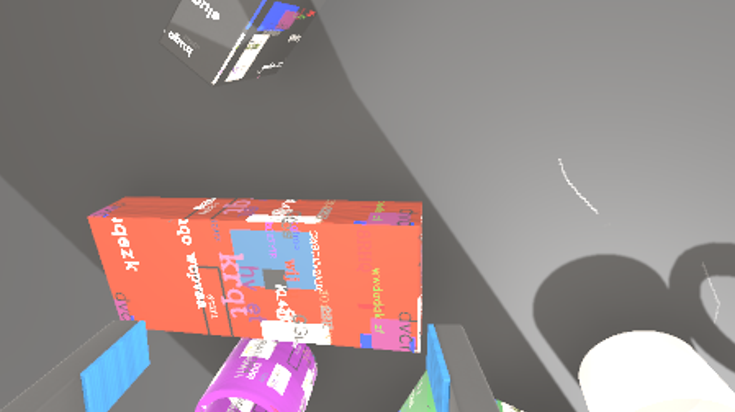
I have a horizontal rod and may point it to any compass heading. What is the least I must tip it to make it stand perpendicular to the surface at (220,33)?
about 90°
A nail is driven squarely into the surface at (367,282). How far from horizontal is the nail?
about 90°
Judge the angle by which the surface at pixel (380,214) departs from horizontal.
about 90°
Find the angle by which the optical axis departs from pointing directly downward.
about 25°
